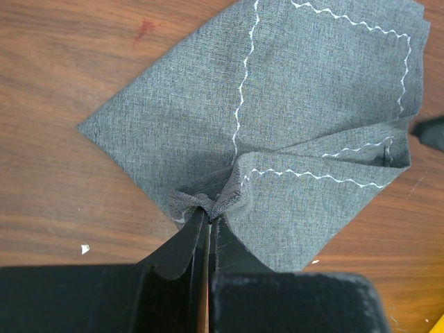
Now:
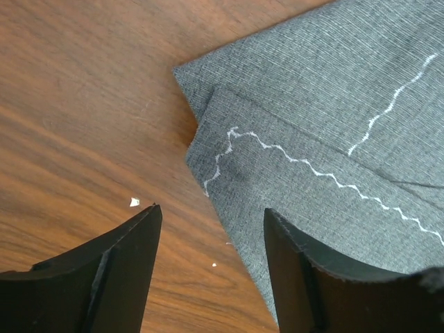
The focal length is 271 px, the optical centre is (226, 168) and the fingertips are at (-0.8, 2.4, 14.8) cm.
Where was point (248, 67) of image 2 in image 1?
[129, 106]
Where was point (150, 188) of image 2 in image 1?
[94, 230]
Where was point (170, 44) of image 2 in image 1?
[70, 113]
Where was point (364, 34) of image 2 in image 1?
[198, 61]
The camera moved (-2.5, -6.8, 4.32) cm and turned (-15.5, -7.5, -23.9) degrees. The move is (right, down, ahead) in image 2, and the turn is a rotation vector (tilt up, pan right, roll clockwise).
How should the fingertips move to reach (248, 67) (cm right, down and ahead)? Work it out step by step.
Match in image 1: (129, 106)
Lens distortion: small
With the camera's turn undone = (129, 106) rotated by (15.5, 7.5, 23.9) degrees = (209, -4)
Parallax in y = -4 - 67 = -71 px
Pixels from centre = -4 - 168 = -172 px
Depth = (focal length * move down - pixels from centre * move ahead) / parallax = (271 * (-6.8) - (-172) * 4.32) / (-71) = (-1842.8 - (-743.04)) / (-71) = -1099.76 / (-71) = 15.5 cm
Right of the camera = (x - centre x) * depth / focal length = (248 - 226) * 15.5 / 271 = 1.3 cm
Down from the camera = (y - centre y) * depth / focal length = (67 - 168) * 15.5 / 271 = -5.8 cm
From the fingertips = (right, down, depth) - fingertips = (1.3, -5.8, 15.5) - (-0.8, 2.4, 14.8) = (2.1, -8.2, 0.7) cm
Would closing now pinch that exact spot? no
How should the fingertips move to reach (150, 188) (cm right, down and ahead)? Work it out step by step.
Match in image 1: (94, 230)
Lens distortion: small
With the camera's turn undone = (94, 230) rotated by (15.5, 7.5, 23.9) degrees = (137, 108)
Parallax in y = 108 - 188 = -80 px
Pixels from centre = 108 - 168 = -60 px
Depth = (focal length * move down - pixels from centre * move ahead) / parallax = (271 * (-6.8) - (-60) * 4.32) / (-80) = (-1842.8 - (-259.2)) / (-80) = -1583.6 / (-80) = 19.8 cm
Right of the camera = (x - centre x) * depth / focal length = (150 - 226) * 19.8 / 271 = -5.6 cm
Down from the camera = (y - centre y) * depth / focal length = (188 - 168) * 19.8 / 271 = 1.5 cm
From the fingertips = (right, down, depth) - fingertips = (-5.6, 1.5, 19.8) - (-0.8, 2.4, 14.8) = (-4.8, -0.9, 5.0) cm
Would closing now pinch that exact spot? no
